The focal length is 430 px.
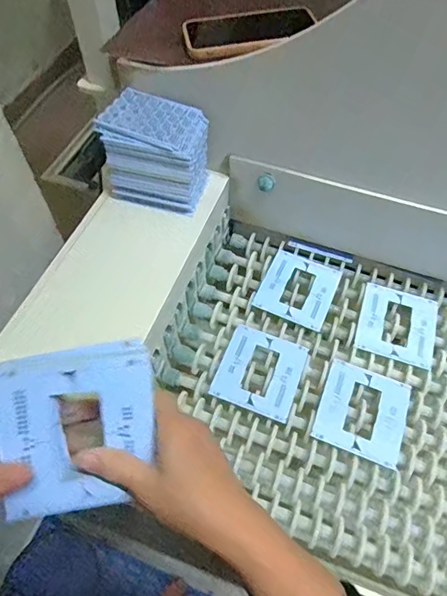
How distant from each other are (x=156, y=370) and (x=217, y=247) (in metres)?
0.218

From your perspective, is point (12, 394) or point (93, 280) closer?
point (12, 394)

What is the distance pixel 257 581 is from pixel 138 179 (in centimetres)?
44.0

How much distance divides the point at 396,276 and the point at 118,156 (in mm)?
437

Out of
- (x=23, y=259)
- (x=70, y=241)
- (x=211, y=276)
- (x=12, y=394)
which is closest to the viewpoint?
(x=12, y=394)

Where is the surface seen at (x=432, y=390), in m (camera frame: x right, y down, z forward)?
(0.267, 0.118, 0.549)

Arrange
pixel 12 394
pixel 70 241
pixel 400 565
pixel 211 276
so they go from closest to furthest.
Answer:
pixel 12 394 → pixel 400 565 → pixel 70 241 → pixel 211 276

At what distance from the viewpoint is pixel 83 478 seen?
12.05 inches

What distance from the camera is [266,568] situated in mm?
275

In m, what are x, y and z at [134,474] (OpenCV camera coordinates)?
(-0.061, 0.120, 0.293)

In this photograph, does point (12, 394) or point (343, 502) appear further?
point (343, 502)

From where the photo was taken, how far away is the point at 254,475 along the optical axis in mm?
491

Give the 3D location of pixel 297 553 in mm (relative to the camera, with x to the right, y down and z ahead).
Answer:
(49, 168, 282)

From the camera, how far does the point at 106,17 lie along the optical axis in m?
0.552

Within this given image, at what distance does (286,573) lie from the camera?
274 millimetres

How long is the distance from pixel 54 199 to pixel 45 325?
3.039ft

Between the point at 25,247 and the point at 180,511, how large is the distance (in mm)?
780

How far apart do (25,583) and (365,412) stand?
417 mm

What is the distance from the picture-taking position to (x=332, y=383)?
0.547 m

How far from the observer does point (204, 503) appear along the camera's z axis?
28.5cm

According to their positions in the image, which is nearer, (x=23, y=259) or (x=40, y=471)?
(x=40, y=471)

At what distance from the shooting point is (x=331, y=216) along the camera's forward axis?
25.45 inches

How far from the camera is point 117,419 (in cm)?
30.3
